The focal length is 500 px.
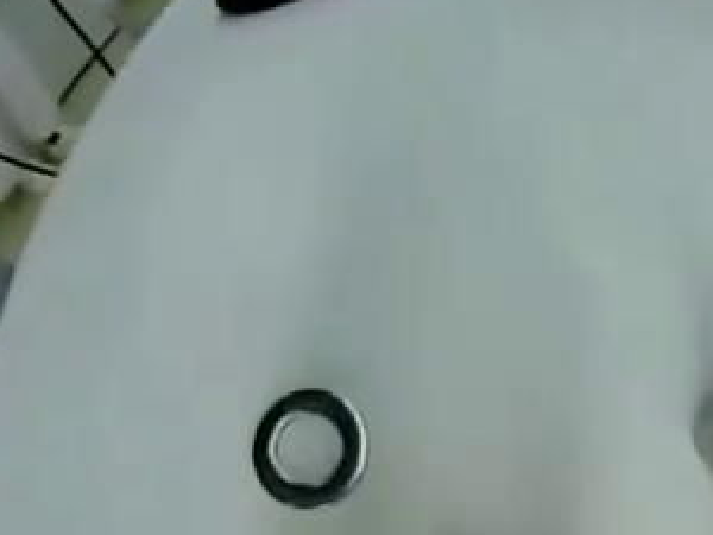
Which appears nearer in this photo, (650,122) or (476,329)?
(476,329)

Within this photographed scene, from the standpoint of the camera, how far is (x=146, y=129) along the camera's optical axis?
0.805 ft

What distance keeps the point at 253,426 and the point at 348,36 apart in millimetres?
203

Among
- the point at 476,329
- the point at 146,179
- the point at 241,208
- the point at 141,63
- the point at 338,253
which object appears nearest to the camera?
the point at 476,329

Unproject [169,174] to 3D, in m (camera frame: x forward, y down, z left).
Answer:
(0.218, -0.046, 0.085)

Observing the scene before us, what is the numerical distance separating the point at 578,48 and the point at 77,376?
0.872 feet

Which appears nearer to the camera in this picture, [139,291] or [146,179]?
[139,291]

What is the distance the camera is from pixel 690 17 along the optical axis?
0.780 ft

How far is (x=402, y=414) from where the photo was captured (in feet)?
0.457

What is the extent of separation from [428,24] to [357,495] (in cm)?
23.0

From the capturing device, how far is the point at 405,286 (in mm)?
162

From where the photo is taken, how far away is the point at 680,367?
0.426 feet

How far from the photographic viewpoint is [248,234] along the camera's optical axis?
188mm

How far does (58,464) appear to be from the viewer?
155 mm

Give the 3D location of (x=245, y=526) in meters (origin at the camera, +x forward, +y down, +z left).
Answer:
(0.130, 0.072, 0.035)

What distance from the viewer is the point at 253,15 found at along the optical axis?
0.955 feet

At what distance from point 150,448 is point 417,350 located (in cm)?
9.3
